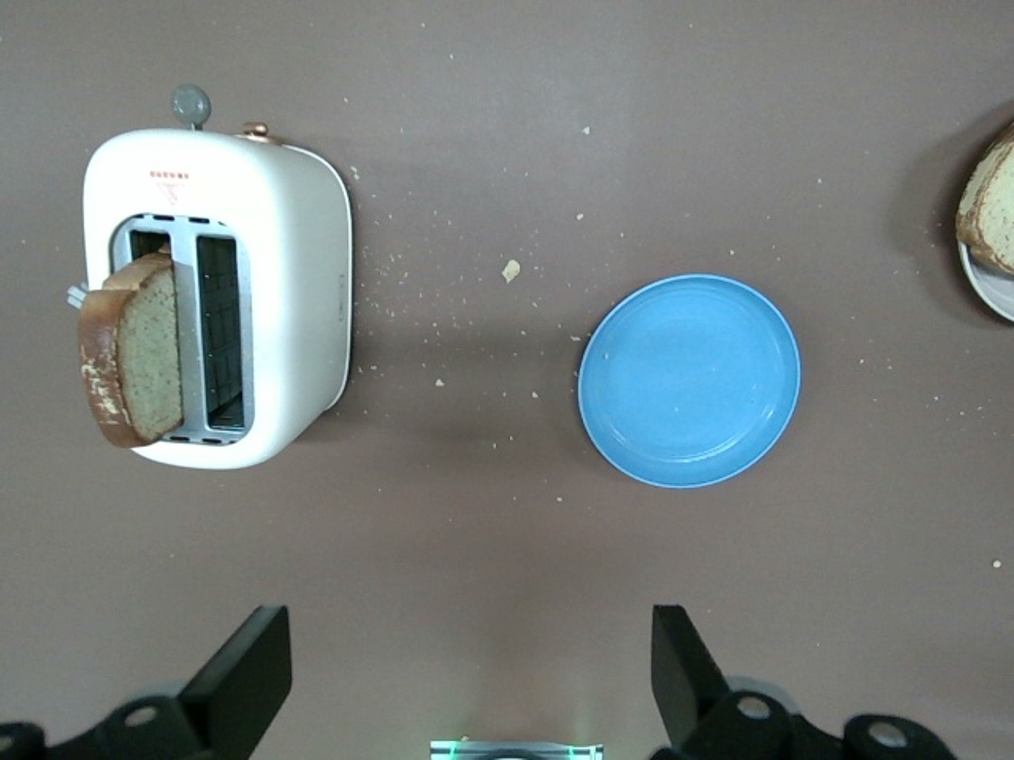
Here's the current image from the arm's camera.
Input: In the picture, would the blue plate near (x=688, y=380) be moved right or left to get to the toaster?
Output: left
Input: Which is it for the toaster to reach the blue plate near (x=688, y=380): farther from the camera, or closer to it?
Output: farther
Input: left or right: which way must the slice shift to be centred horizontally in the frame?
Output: right
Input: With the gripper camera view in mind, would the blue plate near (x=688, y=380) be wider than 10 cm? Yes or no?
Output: yes
